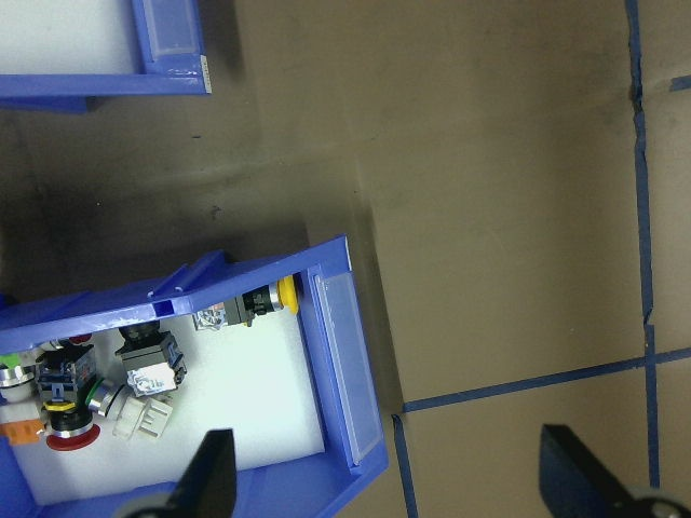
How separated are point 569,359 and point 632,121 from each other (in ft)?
0.695

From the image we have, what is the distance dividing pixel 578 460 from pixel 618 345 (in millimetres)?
381

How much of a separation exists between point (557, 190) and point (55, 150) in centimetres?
40.9

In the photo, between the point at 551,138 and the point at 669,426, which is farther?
the point at 669,426

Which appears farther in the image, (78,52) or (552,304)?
(552,304)

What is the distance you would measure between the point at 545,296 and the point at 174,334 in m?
0.317

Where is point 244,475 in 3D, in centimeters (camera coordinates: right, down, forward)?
(-9.0, 18.6, 42.6)

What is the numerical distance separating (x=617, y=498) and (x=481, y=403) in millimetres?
366

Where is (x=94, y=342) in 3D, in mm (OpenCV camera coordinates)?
(-205, 68, 401)

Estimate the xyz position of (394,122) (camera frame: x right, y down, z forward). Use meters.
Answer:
(0.036, -0.109, 0.400)

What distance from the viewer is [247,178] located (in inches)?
15.97

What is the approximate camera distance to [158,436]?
1.308ft

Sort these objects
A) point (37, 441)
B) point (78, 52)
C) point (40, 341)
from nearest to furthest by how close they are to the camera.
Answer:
point (40, 341), point (78, 52), point (37, 441)

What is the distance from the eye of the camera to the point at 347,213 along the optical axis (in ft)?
1.363

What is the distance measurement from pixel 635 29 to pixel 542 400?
323mm

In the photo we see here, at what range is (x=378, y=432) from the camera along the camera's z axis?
1.296 feet

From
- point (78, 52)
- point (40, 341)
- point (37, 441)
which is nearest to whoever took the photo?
point (40, 341)

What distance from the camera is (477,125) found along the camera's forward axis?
15.87 inches

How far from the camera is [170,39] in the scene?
32.5 cm

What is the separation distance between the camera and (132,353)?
371 millimetres

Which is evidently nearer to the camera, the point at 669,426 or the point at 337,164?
the point at 337,164

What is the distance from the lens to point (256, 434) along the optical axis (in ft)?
1.394

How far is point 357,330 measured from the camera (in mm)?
377
